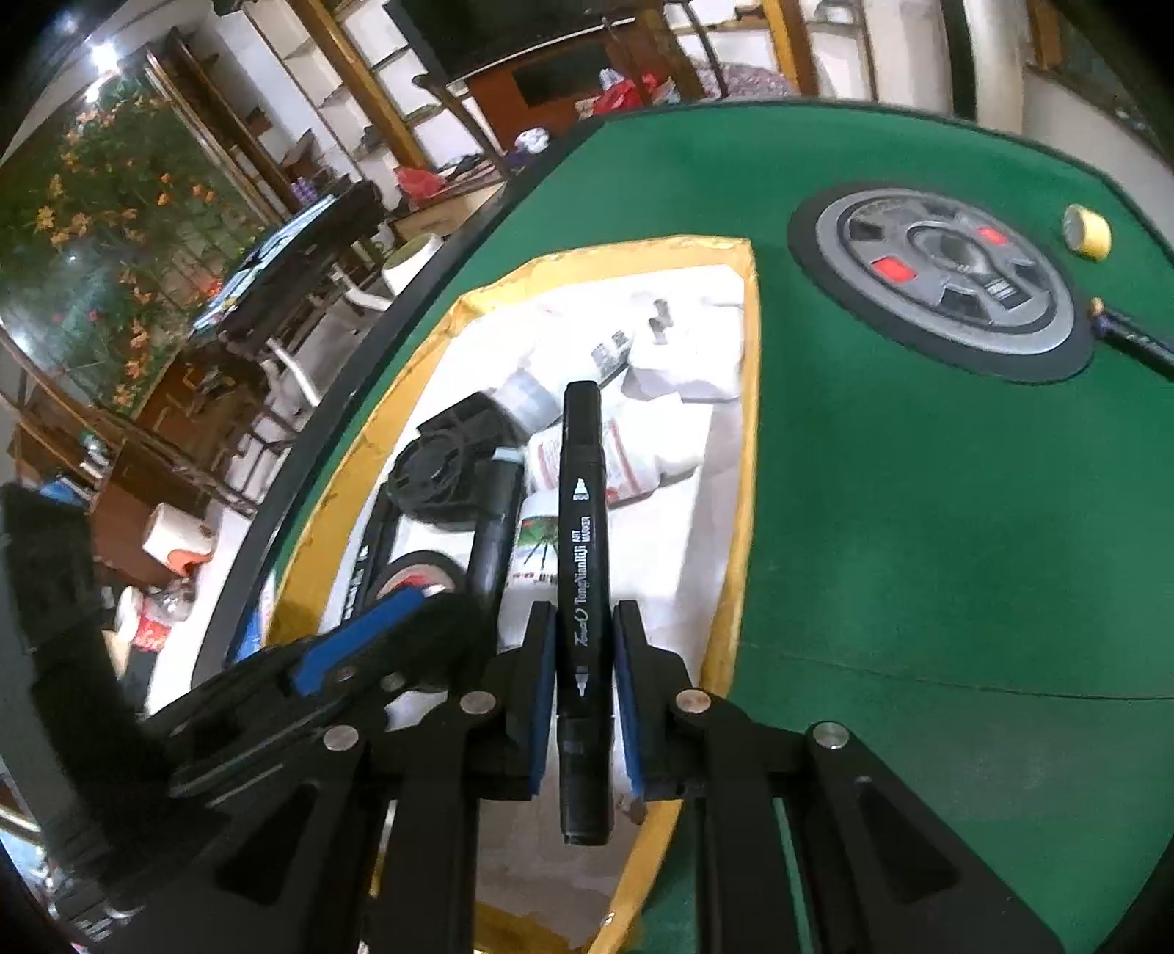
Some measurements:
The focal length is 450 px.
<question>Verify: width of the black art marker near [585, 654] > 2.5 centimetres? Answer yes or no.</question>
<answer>no</answer>
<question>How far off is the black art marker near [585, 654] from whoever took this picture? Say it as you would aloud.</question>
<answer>eleven centimetres</answer>
